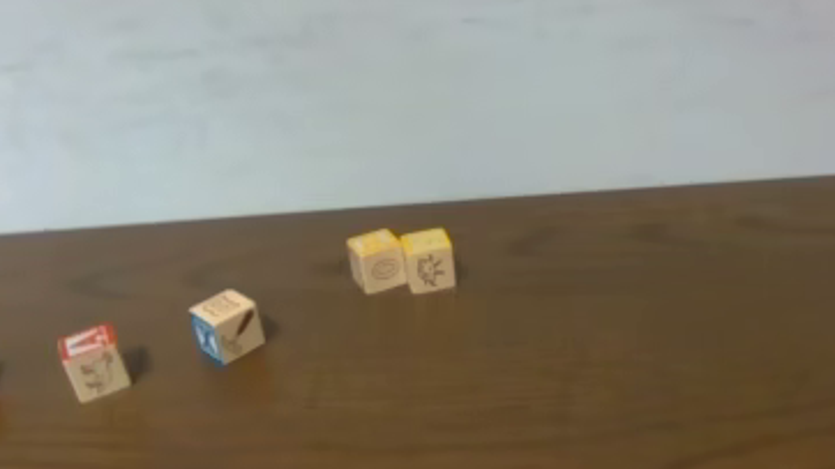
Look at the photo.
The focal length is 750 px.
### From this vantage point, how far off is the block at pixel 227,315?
Around 432 millimetres.

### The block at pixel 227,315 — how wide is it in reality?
Looks like 37 millimetres.

